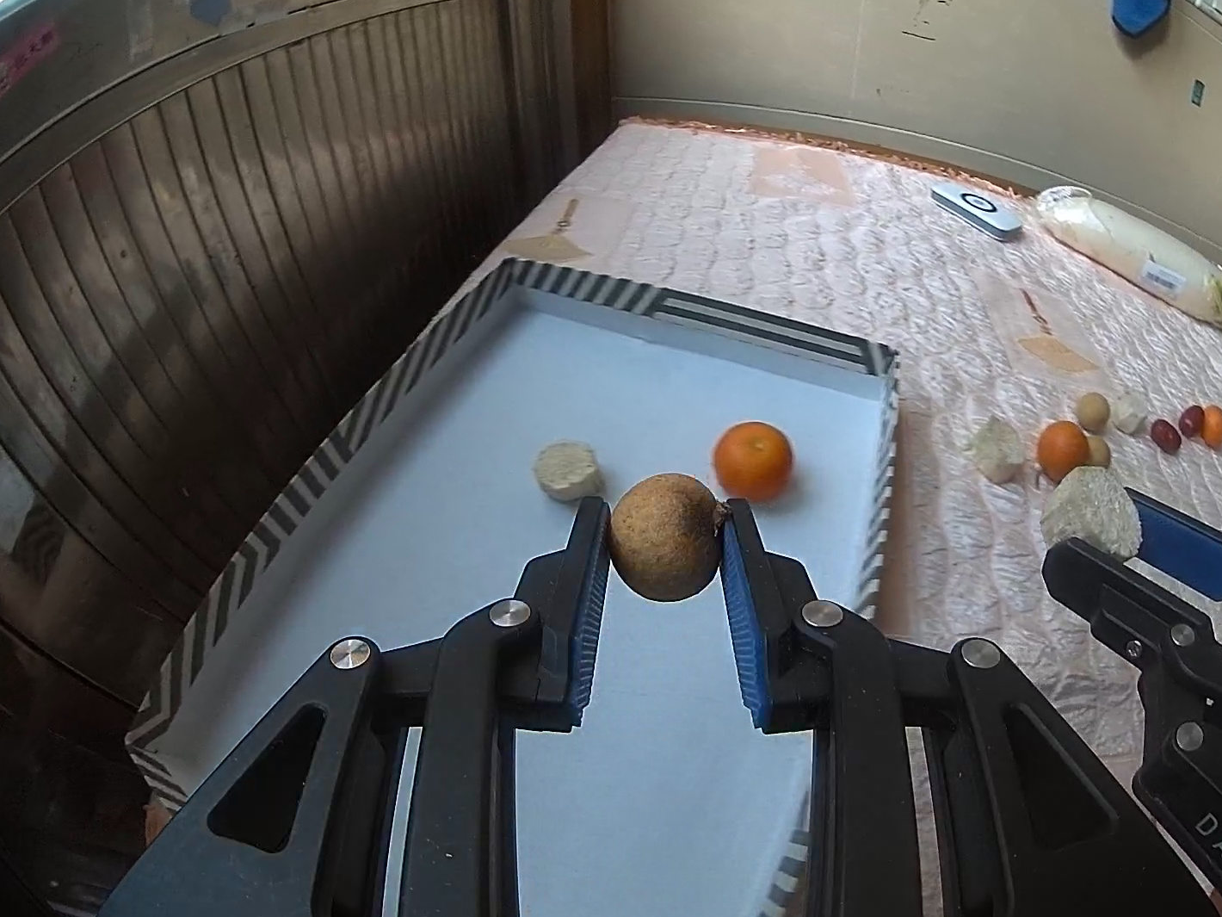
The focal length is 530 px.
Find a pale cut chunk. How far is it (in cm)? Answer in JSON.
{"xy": [567, 469], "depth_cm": 21.6}
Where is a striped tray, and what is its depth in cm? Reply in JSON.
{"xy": [583, 288], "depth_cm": 29.1}
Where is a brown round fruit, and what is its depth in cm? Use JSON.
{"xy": [666, 548], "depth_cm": 10.3}
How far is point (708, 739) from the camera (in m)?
0.153
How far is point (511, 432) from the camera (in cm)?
24.8
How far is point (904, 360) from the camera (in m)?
0.295
